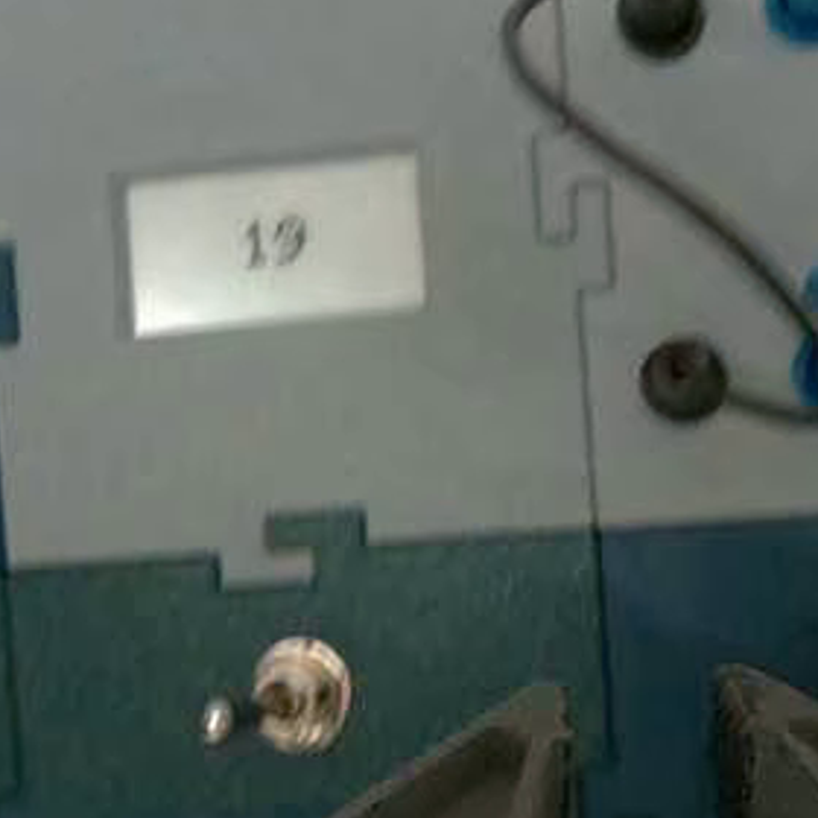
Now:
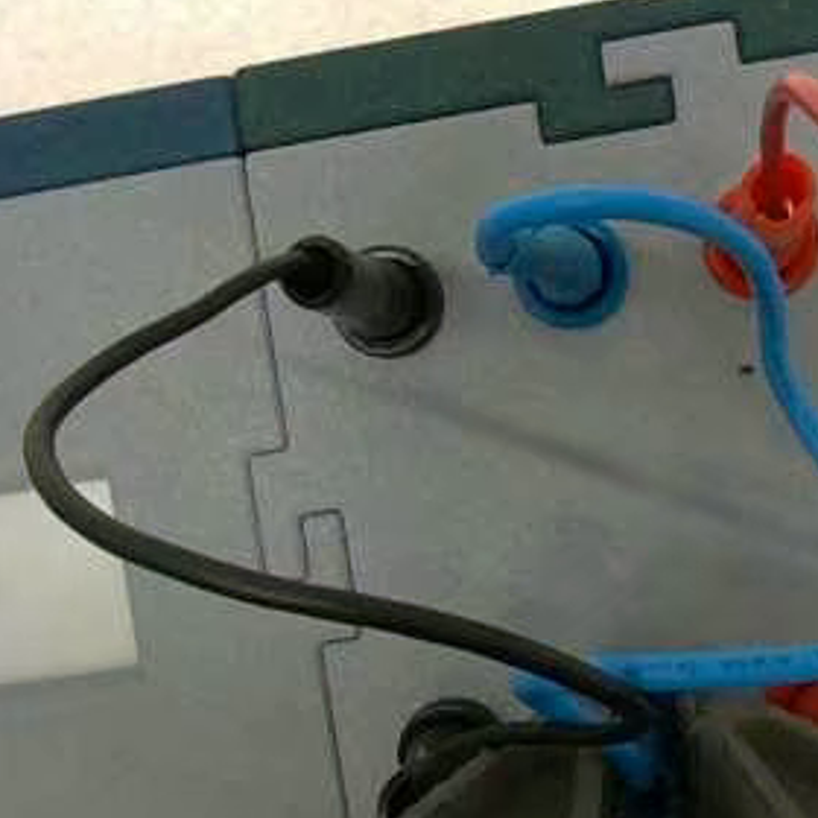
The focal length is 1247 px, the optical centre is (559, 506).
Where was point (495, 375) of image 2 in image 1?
[743, 78]
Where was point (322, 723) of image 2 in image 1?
[576, 356]
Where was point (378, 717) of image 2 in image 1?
[624, 351]
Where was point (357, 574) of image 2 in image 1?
[616, 233]
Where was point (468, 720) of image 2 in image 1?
[701, 353]
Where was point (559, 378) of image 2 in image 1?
[795, 83]
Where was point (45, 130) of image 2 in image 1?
out of view
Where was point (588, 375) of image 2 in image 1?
out of view
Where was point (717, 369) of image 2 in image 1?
out of view
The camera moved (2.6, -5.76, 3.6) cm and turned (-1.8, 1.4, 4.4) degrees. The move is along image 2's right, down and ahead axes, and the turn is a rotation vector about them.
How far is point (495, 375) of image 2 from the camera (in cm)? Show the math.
Match in image 1: (743, 78)
Lens distortion: small
Without the rotation = (743, 78) rotated by (1.8, -1.4, -4.4) degrees = (679, 23)
Disparity in y = 23 − 375 = -352 px
Pixels from centre = 23 − 506 = -483 px
Depth = (focal length × move down − pixels from centre × move ahead) / disparity = (1247 × (-5.76) − (-483) × 3.6) / (-352) = (-7182.72 − (-1738.8)) / (-352) = -5443.92 / (-352) = 15.5 cm
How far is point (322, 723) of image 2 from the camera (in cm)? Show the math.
Match in image 1: (576, 356)
Lens distortion: small
Without the rotation = (576, 356) rotated by (1.8, -1.4, -4.4) degrees = (532, 316)
Disparity in y = 316 − 723 = -407 px
Pixels from centre = 316 − 506 = -190 px
Depth = (focal length × move down − pixels from centre × move ahead) / disparity = (1247 × (-5.76) − (-190) × 3.6) / (-407) = (-7182.72 − (-684)) / (-407) = -6498.72 / (-407) = 16.0 cm
